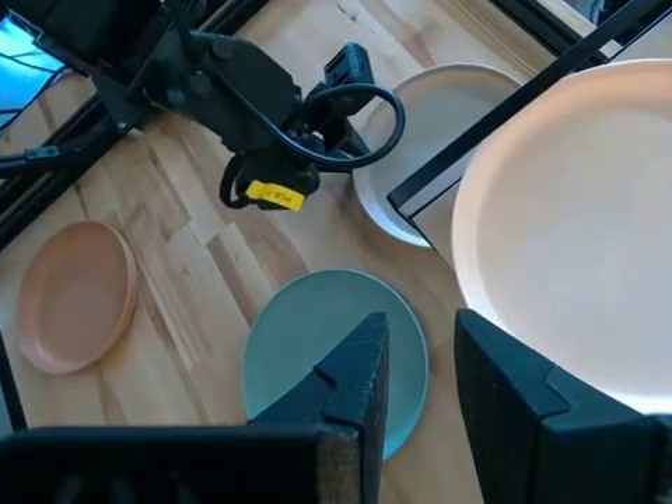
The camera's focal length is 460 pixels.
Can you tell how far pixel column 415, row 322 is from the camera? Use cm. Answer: 39.7 cm
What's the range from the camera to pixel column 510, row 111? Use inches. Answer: 9.5 in
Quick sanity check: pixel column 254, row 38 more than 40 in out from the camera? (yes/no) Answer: No
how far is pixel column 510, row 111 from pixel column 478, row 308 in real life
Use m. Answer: 0.110 m
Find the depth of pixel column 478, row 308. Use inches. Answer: 9.7 in
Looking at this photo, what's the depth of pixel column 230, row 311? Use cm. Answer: 50.3 cm
